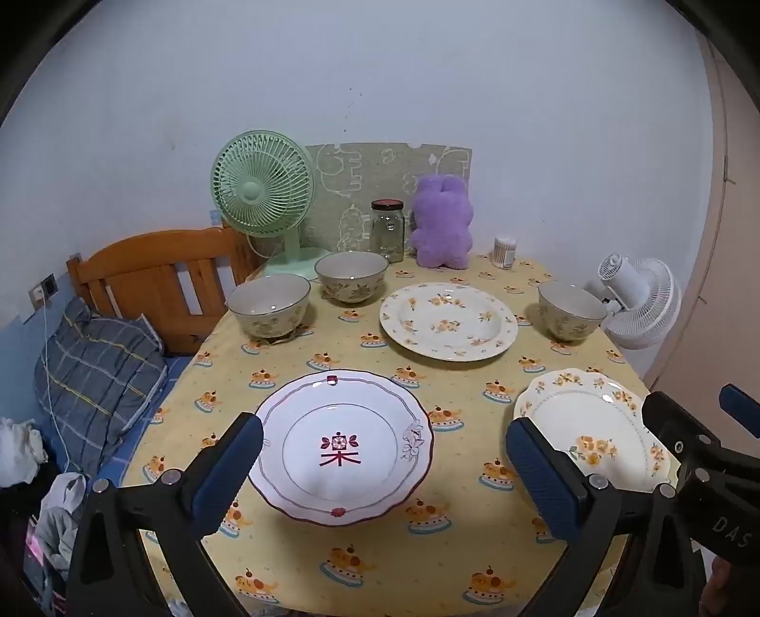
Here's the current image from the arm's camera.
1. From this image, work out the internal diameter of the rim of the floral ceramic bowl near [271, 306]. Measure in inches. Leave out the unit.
4.6
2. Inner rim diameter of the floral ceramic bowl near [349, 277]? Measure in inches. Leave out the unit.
4.5
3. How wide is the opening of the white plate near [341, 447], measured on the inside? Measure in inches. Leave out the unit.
6.3
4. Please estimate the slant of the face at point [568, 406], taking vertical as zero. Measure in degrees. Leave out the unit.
73
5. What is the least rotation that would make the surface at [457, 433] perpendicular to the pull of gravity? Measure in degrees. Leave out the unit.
0
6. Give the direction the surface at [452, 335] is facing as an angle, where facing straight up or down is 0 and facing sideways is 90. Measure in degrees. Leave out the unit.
3
